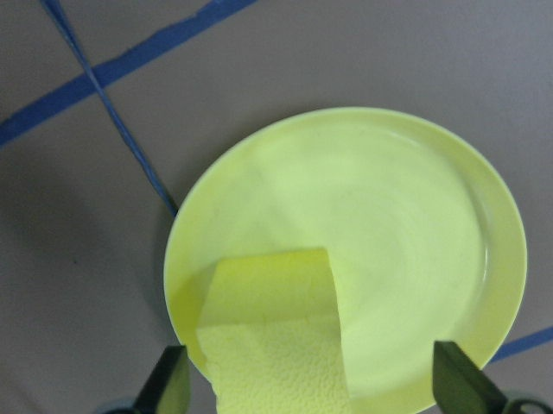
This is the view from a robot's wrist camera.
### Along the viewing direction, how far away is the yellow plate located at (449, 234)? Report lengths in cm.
22.1

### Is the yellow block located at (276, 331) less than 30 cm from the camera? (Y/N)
Y

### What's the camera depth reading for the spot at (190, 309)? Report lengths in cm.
22.4

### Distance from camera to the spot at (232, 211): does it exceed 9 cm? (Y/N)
Y

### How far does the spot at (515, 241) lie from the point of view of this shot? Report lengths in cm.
21.4

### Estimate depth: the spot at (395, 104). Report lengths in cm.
20.4

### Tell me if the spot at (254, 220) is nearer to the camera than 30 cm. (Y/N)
Y

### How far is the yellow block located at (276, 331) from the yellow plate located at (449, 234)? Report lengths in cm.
11.4

